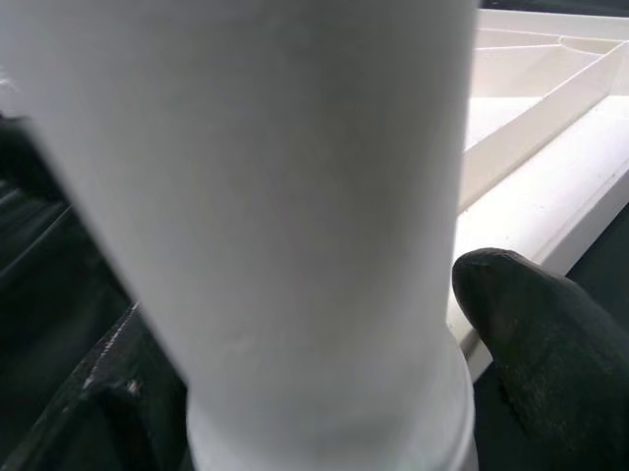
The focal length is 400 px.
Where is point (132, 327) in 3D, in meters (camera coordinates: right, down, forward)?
(-0.030, 0.016, 0.066)

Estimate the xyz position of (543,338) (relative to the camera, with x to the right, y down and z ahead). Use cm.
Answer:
(3.7, 1.7, 6.4)

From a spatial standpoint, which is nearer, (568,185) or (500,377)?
(500,377)

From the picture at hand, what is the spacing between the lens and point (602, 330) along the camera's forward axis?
0.213ft

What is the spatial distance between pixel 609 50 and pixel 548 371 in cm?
21.6

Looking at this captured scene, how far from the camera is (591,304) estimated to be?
79 millimetres

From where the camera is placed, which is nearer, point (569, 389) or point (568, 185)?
point (569, 389)

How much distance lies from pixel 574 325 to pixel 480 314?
1.8 centimetres

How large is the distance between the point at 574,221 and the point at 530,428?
0.330 feet

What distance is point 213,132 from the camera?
0.069 meters

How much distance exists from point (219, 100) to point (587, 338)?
0.070 m

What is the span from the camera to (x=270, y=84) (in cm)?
6.1

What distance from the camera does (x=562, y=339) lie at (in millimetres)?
63

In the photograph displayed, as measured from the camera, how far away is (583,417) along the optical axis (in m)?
0.060

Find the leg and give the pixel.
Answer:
(285, 216)

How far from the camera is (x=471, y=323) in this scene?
8.4 centimetres

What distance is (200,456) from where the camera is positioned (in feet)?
0.211

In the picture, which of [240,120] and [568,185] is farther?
[568,185]
